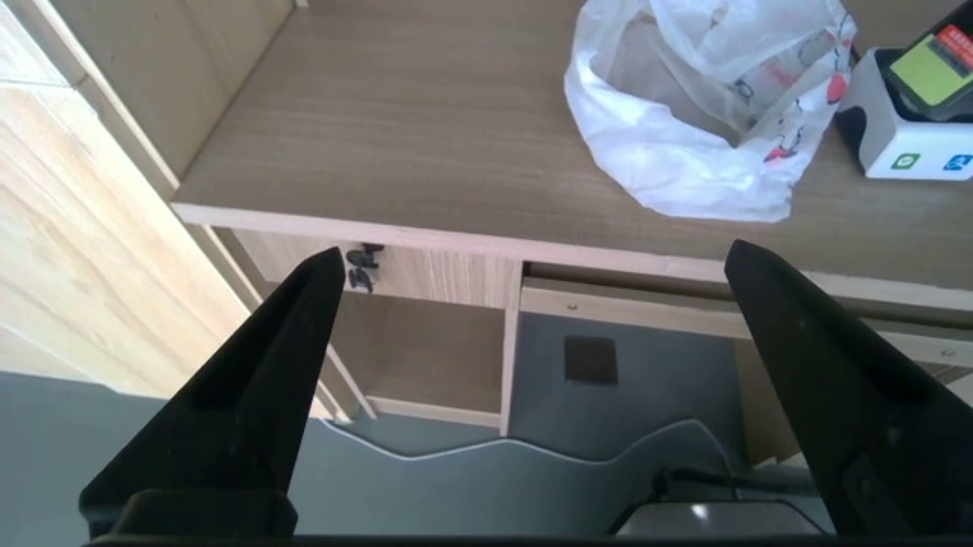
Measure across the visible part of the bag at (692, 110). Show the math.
Actual size ≈ 23.8 cm
Opposite edges: (572, 110), (835, 110)
Size in the image = 835 - 572 = 263 px
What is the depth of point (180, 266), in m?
0.54
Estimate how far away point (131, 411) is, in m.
1.09
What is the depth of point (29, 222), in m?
0.50
